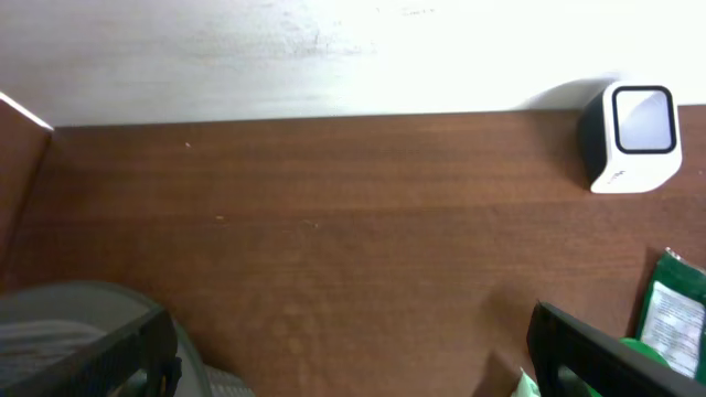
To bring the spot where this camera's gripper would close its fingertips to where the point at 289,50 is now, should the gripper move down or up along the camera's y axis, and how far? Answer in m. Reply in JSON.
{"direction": "up", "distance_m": 0.212}

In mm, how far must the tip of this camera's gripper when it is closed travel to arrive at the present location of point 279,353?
350

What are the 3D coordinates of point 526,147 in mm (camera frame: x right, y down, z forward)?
(250, -76, 514)

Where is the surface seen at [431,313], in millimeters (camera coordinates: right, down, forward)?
(93, 134, 421)

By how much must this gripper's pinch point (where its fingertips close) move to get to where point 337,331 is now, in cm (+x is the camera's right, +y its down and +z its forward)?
(-1.7, 11.9, 32.0)

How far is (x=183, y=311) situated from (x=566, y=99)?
592mm

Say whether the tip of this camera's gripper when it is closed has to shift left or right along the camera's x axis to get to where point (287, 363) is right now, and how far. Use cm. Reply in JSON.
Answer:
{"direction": "left", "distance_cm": 7.3}

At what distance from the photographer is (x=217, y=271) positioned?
1.462ft

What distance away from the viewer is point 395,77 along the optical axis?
0.471 metres

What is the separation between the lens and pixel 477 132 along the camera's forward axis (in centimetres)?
52.5

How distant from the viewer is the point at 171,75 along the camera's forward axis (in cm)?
45.6

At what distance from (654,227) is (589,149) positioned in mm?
128

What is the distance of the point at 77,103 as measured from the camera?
1.636 feet

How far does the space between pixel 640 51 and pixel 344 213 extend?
421 mm

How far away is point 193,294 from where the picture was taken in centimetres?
43.4

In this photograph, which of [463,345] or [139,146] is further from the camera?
[139,146]

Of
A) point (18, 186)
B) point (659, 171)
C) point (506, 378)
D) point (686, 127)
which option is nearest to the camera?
point (506, 378)

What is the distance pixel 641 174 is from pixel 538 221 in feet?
0.425

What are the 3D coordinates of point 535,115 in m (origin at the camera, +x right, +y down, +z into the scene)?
(0.275, -0.128, 0.536)

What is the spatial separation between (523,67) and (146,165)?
53.3 cm

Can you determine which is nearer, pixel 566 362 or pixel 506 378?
pixel 566 362

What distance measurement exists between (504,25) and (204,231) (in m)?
0.441

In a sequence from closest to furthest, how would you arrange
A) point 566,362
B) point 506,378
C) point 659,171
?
point 566,362 → point 506,378 → point 659,171

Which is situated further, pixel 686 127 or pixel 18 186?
pixel 686 127

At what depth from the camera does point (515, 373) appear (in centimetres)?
39.3

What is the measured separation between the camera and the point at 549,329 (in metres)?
0.086

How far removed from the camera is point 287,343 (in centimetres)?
41.0
